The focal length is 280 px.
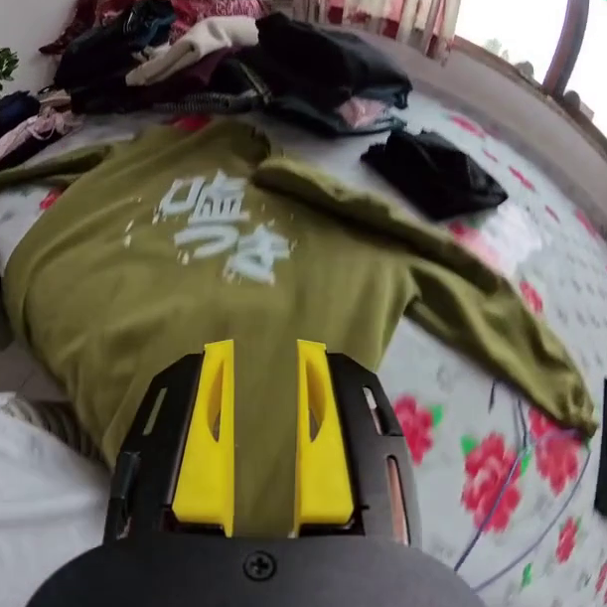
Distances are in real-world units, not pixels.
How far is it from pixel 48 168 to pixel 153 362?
56.4 centimetres

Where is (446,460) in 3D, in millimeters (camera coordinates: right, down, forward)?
(174, 170, 270)

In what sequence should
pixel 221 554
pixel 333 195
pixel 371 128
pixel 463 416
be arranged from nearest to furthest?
pixel 221 554 → pixel 463 416 → pixel 333 195 → pixel 371 128

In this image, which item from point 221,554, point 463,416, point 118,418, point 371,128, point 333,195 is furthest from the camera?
point 371,128

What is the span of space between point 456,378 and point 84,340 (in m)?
0.461

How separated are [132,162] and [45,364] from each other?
392mm

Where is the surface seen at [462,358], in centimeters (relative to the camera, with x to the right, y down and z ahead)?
(22.0, 6.5, 34.9)

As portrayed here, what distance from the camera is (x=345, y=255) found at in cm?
37.0

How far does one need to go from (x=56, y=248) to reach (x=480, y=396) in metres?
0.639

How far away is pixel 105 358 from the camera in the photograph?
0.246 m

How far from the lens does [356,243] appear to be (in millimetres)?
387

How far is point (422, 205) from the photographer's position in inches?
19.95

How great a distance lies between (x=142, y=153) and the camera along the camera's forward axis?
449 mm

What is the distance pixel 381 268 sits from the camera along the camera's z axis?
36.0 centimetres

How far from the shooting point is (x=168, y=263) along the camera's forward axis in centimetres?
32.7

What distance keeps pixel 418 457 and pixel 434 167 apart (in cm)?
49.4

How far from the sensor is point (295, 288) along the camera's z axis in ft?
1.083

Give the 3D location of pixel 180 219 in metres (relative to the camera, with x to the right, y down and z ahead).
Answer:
(-0.174, -0.129, 0.375)

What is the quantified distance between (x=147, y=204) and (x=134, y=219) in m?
0.038

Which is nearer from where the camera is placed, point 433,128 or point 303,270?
point 303,270

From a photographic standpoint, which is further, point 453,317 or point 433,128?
point 433,128

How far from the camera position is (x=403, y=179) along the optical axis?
52.3 centimetres
